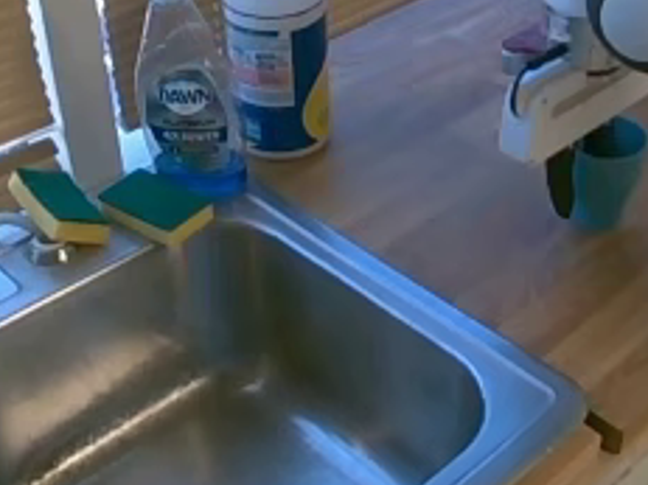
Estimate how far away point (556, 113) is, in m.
0.97
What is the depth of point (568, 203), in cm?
105.2
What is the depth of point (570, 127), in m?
0.99
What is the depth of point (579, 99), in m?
0.99
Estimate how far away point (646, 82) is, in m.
1.06
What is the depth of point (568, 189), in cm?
104.3
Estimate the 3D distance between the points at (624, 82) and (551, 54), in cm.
10.9
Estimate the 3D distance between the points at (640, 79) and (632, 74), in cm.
1.9
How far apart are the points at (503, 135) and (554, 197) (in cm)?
12.1
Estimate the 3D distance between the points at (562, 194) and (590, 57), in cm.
15.6
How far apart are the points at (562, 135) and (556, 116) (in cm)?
2.6
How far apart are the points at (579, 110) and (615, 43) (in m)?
0.17
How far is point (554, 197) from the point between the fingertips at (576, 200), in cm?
3.4
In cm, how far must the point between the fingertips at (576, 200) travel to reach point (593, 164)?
3.9
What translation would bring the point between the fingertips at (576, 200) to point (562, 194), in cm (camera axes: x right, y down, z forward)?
-1.9, -0.9, -3.4
